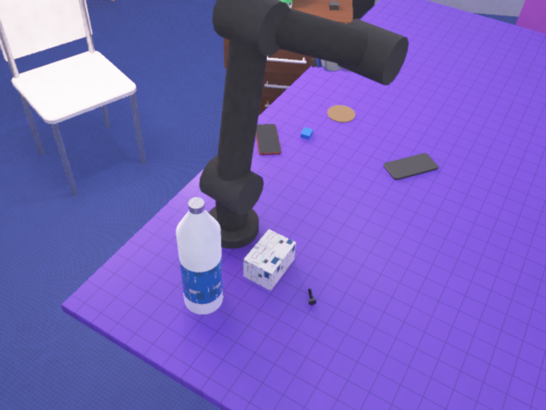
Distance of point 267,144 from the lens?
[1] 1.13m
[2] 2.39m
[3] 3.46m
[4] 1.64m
[4] 1.64m
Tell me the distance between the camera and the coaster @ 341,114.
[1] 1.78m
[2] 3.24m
[1] 1.78m
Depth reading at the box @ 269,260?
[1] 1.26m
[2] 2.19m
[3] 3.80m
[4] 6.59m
[1] 1.26m
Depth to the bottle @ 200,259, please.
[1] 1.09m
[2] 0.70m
[1] 1.09m
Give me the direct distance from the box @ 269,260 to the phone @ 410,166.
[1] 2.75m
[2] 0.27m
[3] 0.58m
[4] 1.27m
[3] 0.58m
